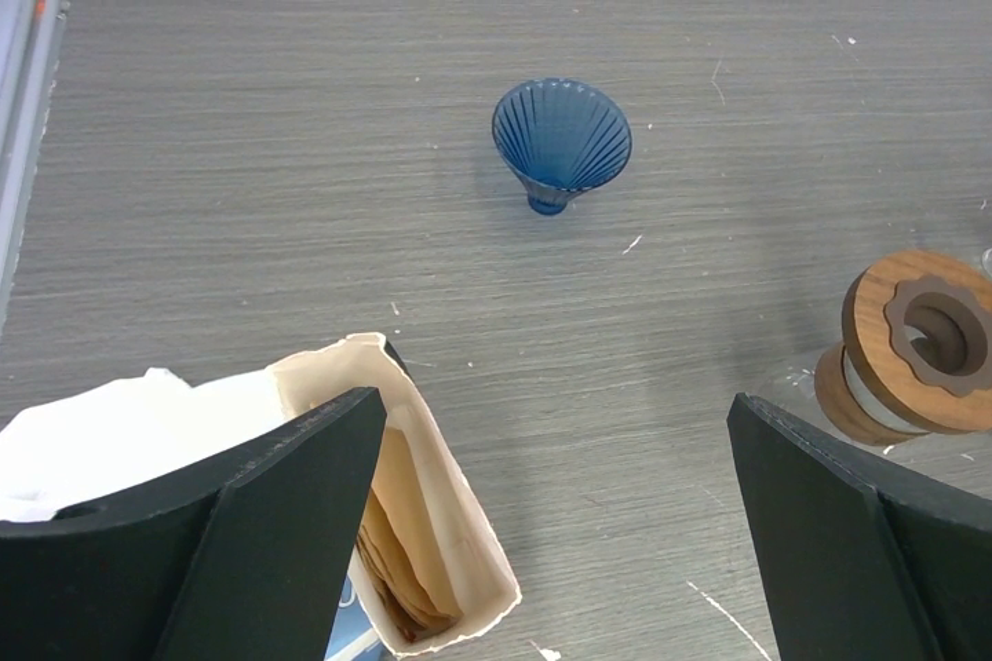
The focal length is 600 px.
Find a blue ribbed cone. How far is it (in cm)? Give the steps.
Pixel: (560, 123)
Endpoints: (530, 80), (594, 188)
Size in pixels = √((594 - 530)² + (188 - 80)²) = 126 px
True size ≈ 8.6 cm
Depth = focal length · true size / size in pixels = 600 · 8.6 / 126 = 41.0 cm
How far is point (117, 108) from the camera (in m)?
0.448
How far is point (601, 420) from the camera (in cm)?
40.9
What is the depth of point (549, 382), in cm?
41.4
